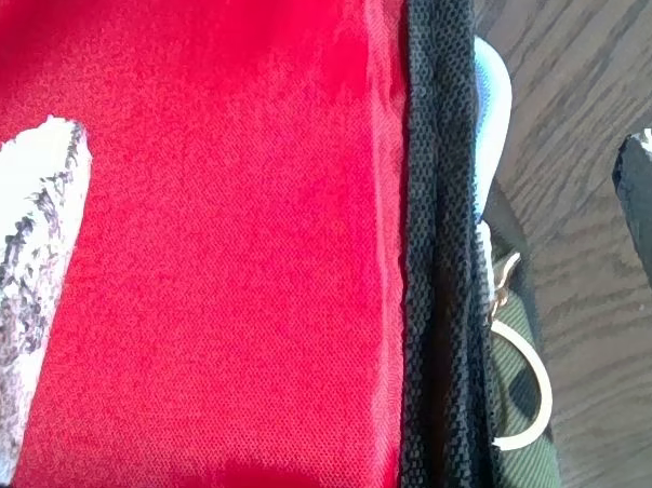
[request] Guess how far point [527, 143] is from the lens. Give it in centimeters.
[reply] 23.0 centimeters
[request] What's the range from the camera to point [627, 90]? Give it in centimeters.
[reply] 21.2 centimeters
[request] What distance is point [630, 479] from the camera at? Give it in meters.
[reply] 0.381 meters
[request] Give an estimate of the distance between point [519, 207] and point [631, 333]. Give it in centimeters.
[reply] 8.7 centimeters
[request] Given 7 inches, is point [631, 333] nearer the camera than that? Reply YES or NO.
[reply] NO
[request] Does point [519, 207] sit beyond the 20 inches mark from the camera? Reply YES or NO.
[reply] NO
